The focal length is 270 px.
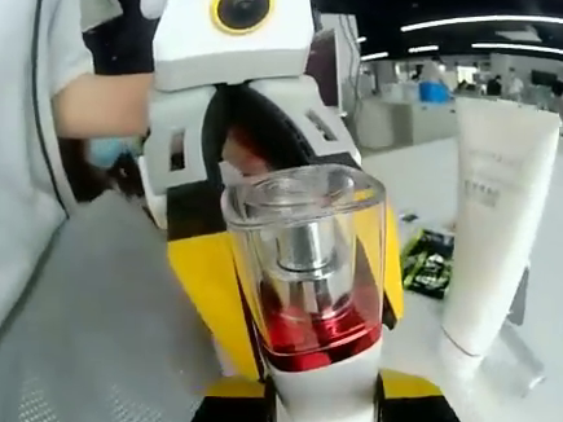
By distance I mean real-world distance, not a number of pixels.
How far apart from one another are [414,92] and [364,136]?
1.01m

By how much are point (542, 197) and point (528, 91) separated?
547.4cm

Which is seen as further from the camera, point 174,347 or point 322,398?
point 174,347

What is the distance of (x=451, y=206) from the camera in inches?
15.41

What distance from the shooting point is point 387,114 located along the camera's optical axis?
131.91 inches

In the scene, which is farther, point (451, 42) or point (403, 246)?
point (451, 42)

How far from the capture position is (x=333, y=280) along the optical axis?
6.4cm

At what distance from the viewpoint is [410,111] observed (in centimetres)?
285.6

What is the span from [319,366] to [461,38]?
5.98 m

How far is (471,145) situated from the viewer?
0.11 meters

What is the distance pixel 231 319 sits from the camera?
0.08 metres

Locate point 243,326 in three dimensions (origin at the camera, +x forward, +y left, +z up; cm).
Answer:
(8.1, 1.3, -3.6)

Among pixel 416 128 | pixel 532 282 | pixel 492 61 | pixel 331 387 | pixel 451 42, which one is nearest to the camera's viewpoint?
pixel 331 387

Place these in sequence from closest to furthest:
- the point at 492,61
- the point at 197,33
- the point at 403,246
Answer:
the point at 197,33 → the point at 403,246 → the point at 492,61

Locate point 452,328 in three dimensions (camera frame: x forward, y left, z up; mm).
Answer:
(148, -116, -78)

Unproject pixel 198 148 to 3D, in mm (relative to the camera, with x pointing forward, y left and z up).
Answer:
(107, 34, 26)

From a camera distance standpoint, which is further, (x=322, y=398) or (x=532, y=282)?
(x=532, y=282)

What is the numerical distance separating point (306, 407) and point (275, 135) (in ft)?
0.38

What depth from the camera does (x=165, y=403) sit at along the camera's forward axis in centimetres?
18.2

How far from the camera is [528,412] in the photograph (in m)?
0.09

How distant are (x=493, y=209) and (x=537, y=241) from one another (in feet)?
0.94

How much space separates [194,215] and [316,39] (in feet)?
2.46

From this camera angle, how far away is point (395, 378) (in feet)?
0.27
